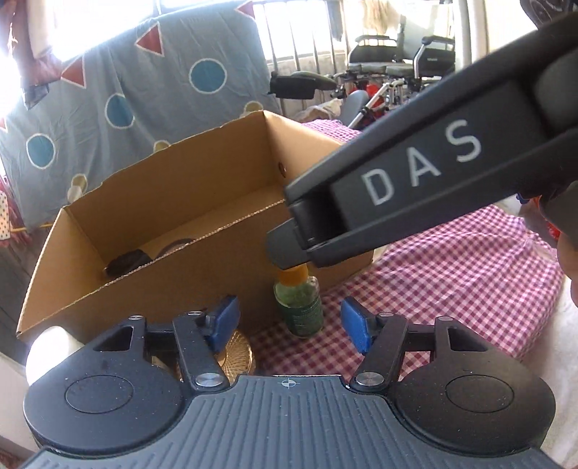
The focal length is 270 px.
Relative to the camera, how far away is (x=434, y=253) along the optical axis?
23.7 centimetres

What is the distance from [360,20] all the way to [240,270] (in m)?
1.99

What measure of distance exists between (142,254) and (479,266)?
1.246ft

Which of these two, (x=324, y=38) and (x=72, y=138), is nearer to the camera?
(x=72, y=138)

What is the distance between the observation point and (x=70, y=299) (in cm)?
20.6

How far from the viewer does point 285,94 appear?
1.10m

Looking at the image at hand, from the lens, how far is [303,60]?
56.30 inches

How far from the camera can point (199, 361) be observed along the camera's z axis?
68 mm

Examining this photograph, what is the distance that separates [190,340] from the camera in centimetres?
7.9

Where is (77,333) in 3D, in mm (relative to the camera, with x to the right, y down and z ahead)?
(-143, 64, 132)

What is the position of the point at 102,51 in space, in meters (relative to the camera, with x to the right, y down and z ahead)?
(-0.944, -0.943, 0.866)

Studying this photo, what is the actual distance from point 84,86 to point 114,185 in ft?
4.17

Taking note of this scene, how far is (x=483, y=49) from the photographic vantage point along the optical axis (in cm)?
61.4

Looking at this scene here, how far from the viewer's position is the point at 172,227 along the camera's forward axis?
34.5 cm

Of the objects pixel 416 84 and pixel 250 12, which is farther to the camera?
pixel 250 12

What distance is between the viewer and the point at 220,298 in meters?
0.18

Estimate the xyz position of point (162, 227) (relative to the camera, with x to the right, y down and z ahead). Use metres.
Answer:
(-0.172, -0.015, 0.337)

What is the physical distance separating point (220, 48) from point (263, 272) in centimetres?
147.0

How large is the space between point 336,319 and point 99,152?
4.983ft

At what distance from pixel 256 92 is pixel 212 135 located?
51.08 inches

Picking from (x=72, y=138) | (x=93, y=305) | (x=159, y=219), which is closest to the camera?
(x=93, y=305)

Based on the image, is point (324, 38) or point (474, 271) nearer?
point (474, 271)

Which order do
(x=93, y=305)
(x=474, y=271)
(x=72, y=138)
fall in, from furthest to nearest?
(x=72, y=138) > (x=474, y=271) > (x=93, y=305)
